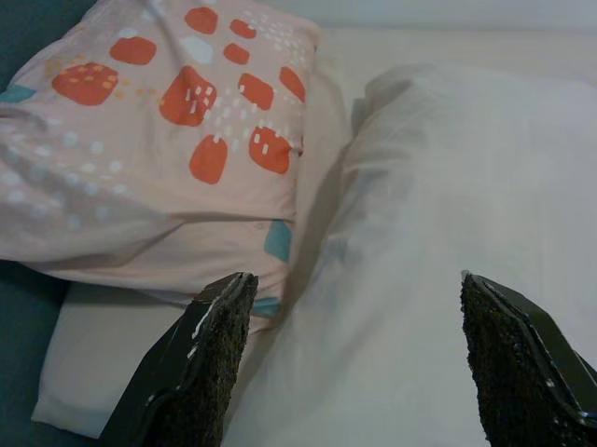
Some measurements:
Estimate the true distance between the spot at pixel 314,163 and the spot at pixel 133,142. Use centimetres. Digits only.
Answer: 27.4
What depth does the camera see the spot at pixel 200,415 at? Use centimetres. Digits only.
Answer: 7.5
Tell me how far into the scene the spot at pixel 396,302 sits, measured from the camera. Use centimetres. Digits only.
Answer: 28.3
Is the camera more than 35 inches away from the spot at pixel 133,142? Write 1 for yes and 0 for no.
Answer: 0
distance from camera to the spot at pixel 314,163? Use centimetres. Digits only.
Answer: 58.4
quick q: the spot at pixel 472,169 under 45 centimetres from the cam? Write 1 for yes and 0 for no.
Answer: 1
